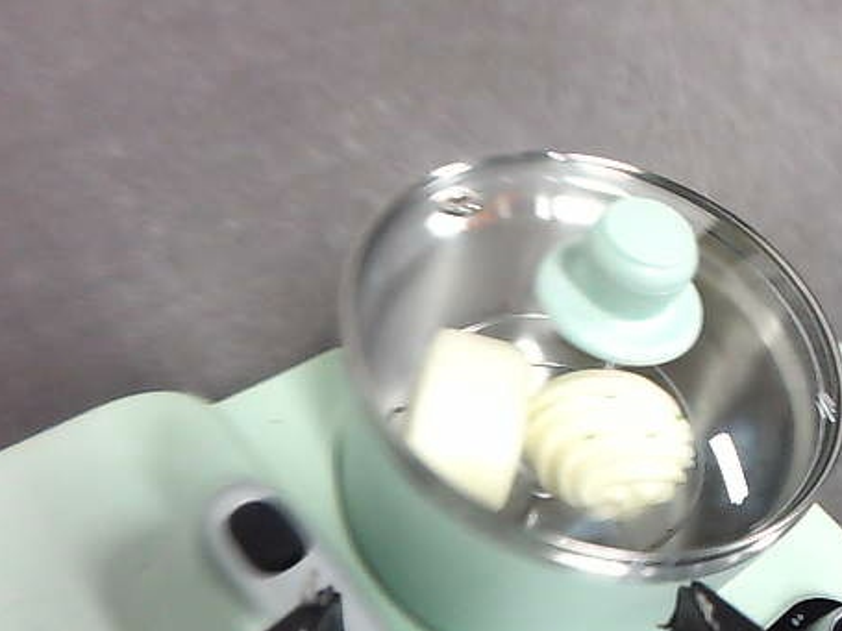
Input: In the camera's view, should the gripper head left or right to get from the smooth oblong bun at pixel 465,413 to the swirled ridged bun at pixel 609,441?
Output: right
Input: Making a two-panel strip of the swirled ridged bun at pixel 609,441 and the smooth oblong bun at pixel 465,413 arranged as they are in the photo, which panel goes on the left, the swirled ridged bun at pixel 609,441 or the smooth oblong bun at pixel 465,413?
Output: the smooth oblong bun
